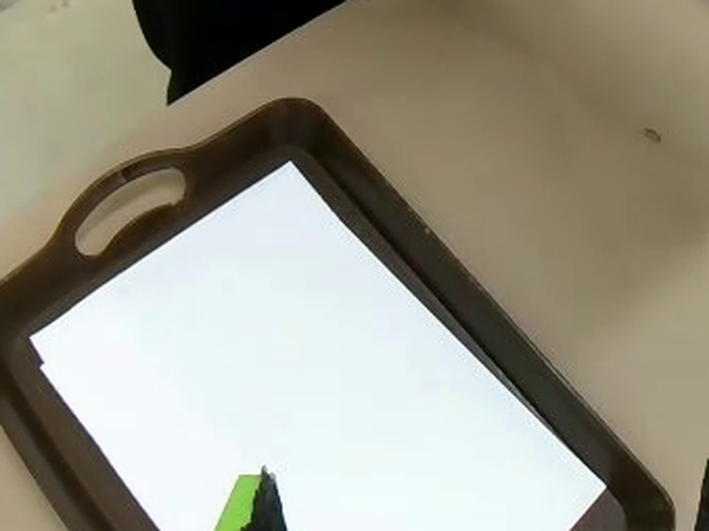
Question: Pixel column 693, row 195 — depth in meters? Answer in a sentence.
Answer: Pixel column 693, row 195 sits 0.538 m from the camera.

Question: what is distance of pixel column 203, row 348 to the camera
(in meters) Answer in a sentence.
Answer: From the viewpoint of this photo, pixel column 203, row 348 is 0.461 m away.

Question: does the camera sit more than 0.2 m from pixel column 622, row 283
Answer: Yes.

